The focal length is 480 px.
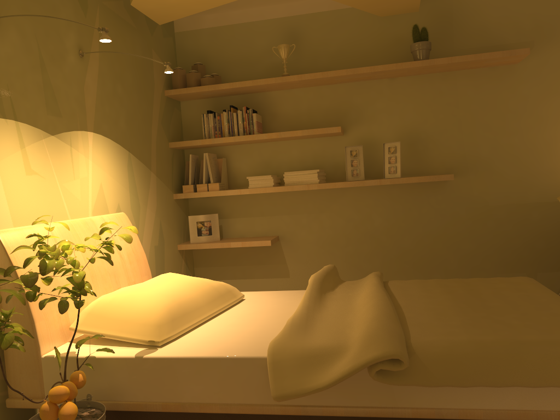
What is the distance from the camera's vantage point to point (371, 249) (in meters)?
3.81

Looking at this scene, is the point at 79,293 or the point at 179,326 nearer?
the point at 79,293

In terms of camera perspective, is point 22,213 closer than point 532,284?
Yes

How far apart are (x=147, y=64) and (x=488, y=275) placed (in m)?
2.96

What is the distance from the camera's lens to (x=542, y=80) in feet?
11.4

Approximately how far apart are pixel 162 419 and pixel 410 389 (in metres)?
1.12

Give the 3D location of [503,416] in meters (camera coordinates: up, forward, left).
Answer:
(-0.68, 1.59, -0.73)

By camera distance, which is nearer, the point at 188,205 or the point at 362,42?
the point at 362,42

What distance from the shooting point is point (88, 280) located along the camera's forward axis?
2334 millimetres

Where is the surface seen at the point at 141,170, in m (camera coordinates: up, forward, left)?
(0.27, 3.29, 0.94)

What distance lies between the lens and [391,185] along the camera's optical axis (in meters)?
3.74

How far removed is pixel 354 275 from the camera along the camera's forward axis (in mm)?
3848

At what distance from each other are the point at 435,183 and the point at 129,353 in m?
2.63

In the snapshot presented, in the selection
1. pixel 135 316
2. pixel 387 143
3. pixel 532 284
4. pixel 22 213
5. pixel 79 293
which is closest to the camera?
pixel 79 293

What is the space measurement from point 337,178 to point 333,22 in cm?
121

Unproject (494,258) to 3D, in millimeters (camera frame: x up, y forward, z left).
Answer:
(-363, 3634, -1608)

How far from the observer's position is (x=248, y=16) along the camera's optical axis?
12.7ft

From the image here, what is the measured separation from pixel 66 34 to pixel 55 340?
158 cm

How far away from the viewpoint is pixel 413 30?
345 centimetres

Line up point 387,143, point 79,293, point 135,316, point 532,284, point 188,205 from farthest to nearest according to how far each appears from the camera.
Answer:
point 188,205 → point 387,143 → point 532,284 → point 135,316 → point 79,293

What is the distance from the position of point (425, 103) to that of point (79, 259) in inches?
105

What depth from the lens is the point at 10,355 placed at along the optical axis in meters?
1.96

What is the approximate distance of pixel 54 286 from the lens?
6.89 ft
